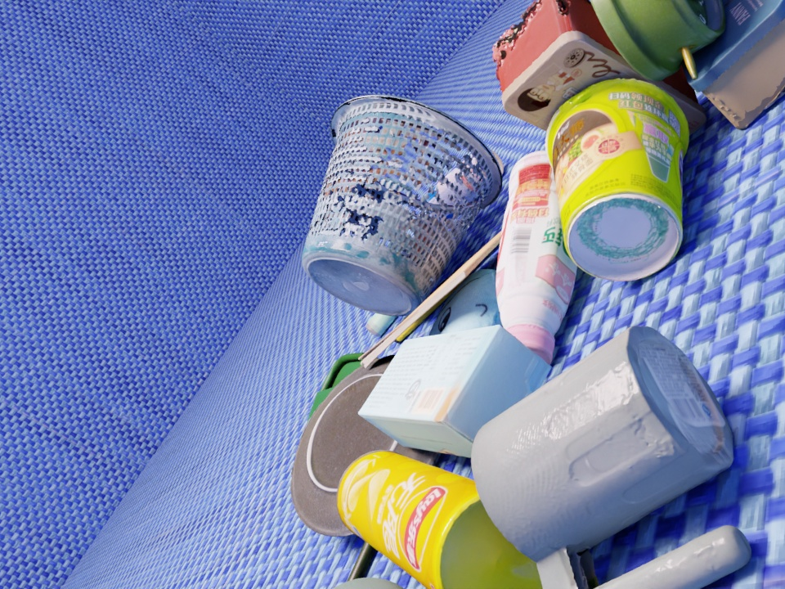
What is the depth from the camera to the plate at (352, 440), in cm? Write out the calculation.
Edge pixels: (391, 356), (319, 533)
Actual size across the line of sight ≈ 16.9 cm
Apparent size = √((391 - 319)² + (533 - 356)²) = 191 px
Focal length ≈ 750 px
Depth = focal length × actual size / apparent size = 750 × 16.9 / 191 = 66.4 cm
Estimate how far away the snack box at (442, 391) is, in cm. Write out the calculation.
Edge pixels: (501, 327), (404, 446)
Actual size across the line of sight ≈ 11.1 cm
Apparent size = √((501 - 404)² + (446 - 327)²) = 154 px
Depth = focal length × actual size / apparent size = 750 × 11.1 / 154 = 54.1 cm
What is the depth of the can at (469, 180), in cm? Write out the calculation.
Edge pixels: (434, 185), (501, 185)
Actual size across the line of sight ≈ 9.7 cm
Apparent size = 501 - 434 = 67 px
Depth = focal length × actual size / apparent size = 750 × 9.7 / 67 = 108.6 cm
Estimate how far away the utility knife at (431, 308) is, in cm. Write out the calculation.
Edge pixels: (397, 343), (467, 272)
Actual size across the line of sight ≈ 12.0 cm
Apparent size = √((467 - 397)² + (343 - 272)²) = 100 px
Depth = focal length × actual size / apparent size = 750 × 12.0 / 100 = 90.0 cm
